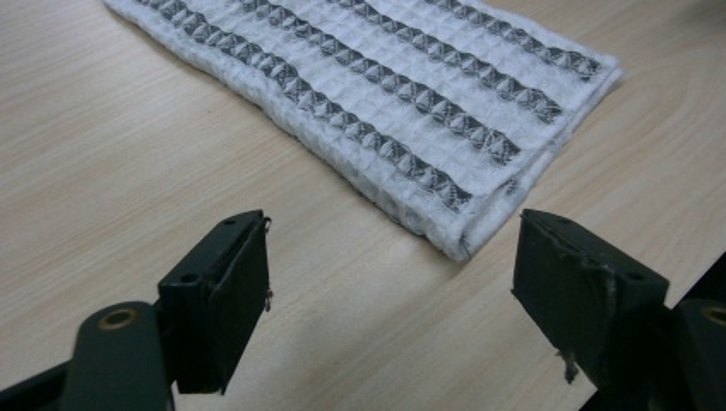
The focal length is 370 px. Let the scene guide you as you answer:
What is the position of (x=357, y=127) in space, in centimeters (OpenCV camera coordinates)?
(-0.3, -3.4, 16.4)

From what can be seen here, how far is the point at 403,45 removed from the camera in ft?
0.635

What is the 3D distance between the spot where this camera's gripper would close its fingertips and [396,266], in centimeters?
2.8

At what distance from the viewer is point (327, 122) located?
167 millimetres

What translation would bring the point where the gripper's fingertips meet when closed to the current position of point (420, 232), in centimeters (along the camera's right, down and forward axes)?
(1.2, 0.3, 2.9)

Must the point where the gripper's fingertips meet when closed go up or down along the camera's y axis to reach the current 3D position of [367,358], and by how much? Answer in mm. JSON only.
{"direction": "down", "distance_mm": 43}

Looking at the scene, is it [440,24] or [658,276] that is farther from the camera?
[440,24]

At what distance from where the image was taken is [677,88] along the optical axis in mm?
177

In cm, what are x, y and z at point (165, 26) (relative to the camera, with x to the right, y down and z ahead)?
(-11.0, -10.0, 20.5)

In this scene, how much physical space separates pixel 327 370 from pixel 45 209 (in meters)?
0.135

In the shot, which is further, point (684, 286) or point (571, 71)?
point (571, 71)

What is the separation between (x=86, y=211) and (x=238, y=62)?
9.8 cm

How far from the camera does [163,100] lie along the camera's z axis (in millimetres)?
183

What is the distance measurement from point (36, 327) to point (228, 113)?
0.365 ft

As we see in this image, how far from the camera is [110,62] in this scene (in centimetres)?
19.8

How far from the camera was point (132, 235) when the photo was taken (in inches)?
5.76

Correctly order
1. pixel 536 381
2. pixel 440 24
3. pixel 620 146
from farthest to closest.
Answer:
pixel 440 24
pixel 620 146
pixel 536 381

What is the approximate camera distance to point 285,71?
0.183 meters

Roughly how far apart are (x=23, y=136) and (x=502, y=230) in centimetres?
22.0

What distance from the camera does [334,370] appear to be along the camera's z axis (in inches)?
4.73

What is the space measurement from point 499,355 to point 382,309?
0.134 feet

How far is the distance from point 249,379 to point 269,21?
0.599 feet

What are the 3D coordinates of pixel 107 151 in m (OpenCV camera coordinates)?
(-0.116, -0.025, 0.168)

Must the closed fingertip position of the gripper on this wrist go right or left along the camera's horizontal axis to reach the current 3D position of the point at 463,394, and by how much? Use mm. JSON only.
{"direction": "right", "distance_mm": 22}

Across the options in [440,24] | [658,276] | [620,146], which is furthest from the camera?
[440,24]

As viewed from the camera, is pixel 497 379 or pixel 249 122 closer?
pixel 497 379

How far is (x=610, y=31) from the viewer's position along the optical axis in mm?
198
